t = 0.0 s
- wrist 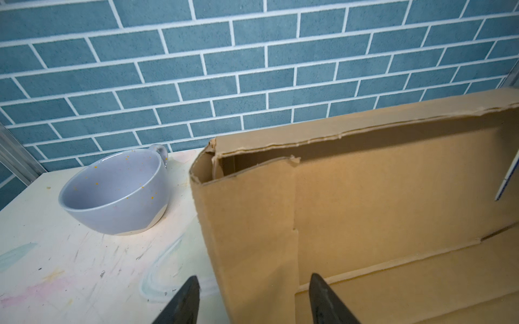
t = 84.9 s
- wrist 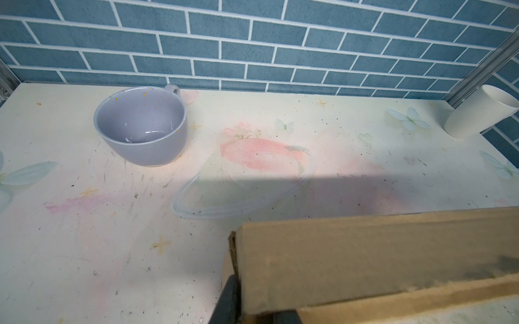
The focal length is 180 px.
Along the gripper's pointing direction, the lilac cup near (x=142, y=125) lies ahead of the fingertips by twenty-seven centimetres.
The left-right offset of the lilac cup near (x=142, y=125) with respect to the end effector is twenty centimetres to the left.
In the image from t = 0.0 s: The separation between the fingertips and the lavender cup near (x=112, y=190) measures thirty centimetres.
